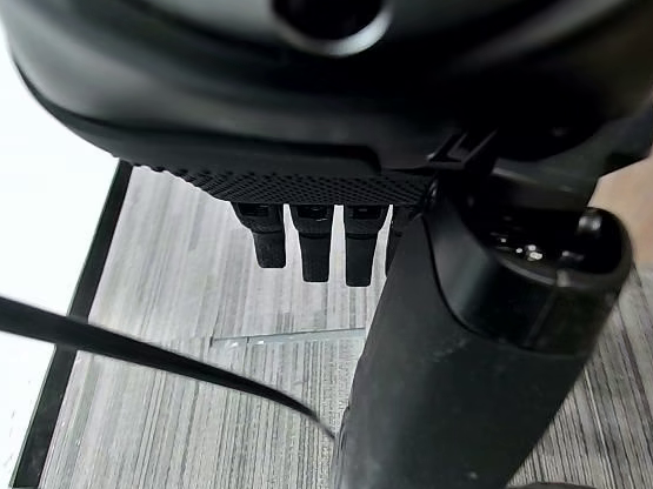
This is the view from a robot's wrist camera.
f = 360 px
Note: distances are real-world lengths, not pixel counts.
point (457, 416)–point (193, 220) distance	91 cm
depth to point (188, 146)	6 cm
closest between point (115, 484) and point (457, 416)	Point (457, 416)
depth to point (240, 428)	60 cm
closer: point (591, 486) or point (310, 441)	Point (591, 486)
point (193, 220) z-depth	90 cm
